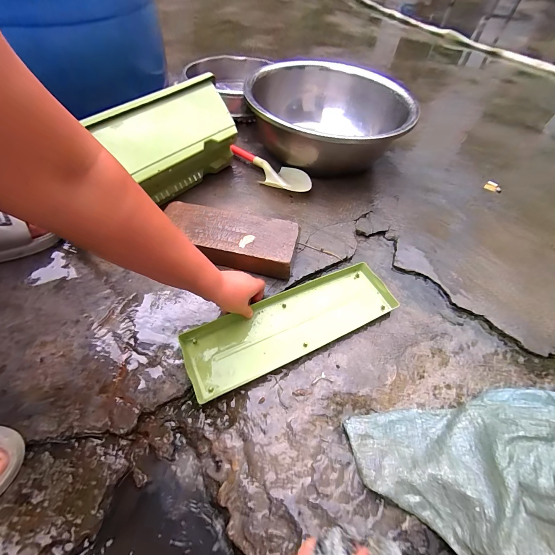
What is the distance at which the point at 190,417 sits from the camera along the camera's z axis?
46.5cm

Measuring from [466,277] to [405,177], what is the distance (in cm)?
37.4

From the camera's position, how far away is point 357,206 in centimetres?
72.5

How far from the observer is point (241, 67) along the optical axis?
1.05 metres

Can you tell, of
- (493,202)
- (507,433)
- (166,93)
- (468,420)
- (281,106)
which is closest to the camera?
(507,433)

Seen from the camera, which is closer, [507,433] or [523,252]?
[507,433]

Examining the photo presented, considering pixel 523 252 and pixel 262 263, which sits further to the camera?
pixel 523 252

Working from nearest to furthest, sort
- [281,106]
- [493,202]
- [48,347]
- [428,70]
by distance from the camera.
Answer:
[48,347] → [493,202] → [281,106] → [428,70]

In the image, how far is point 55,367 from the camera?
466 millimetres

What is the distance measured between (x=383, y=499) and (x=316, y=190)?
2.169ft

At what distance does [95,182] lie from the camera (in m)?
0.27

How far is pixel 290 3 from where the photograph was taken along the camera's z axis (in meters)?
2.08

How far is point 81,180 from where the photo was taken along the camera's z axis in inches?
10.12

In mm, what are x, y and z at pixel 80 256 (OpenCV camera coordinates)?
(-412, -44, 580)

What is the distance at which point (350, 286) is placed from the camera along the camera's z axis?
1.965 ft

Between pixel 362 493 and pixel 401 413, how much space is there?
132 millimetres

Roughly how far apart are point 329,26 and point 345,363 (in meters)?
2.23

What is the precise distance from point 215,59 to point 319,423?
49.70 inches

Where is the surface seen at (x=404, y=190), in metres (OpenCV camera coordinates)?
(0.360, -0.246, 0.787)

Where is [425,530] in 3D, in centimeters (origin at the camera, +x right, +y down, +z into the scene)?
(19.7, 33.7, 36.8)

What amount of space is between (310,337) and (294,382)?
88mm

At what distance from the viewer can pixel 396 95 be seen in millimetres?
795

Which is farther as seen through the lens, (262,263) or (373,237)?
(373,237)
